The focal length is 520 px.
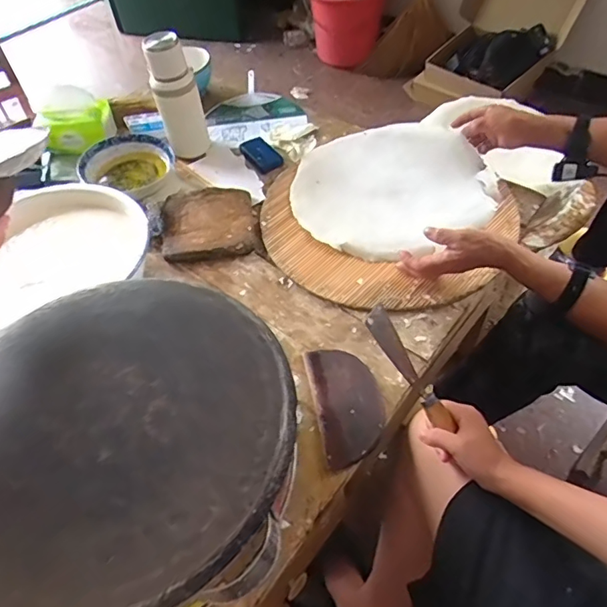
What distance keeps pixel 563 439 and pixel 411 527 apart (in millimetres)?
597

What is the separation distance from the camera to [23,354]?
560 millimetres

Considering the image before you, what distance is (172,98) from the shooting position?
0.950 m

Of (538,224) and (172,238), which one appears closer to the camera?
(172,238)

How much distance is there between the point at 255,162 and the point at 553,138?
0.544 m

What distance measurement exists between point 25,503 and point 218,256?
481mm

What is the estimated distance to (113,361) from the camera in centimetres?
54.9

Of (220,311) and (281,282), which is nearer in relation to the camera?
(220,311)

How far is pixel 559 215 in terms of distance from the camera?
3.763ft

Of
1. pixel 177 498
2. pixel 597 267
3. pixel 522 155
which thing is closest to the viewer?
pixel 177 498

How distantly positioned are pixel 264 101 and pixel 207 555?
3.225 ft

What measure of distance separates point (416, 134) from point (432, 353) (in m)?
0.480

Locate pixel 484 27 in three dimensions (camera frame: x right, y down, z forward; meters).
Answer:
(0.733, -1.117, 2.105)

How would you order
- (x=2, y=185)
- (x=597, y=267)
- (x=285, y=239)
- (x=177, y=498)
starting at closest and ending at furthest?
(x=177, y=498)
(x=2, y=185)
(x=285, y=239)
(x=597, y=267)

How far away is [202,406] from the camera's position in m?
0.509

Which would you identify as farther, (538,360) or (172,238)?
(172,238)

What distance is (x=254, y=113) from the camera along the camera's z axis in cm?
111.9

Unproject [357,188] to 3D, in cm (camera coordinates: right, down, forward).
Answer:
(9.8, -20.7, 93.1)

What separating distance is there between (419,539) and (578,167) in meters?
0.681

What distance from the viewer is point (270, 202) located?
3.016 feet

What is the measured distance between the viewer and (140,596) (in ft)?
1.343

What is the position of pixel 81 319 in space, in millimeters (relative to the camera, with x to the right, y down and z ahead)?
(-254, 19, 596)

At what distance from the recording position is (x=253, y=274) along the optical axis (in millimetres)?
821
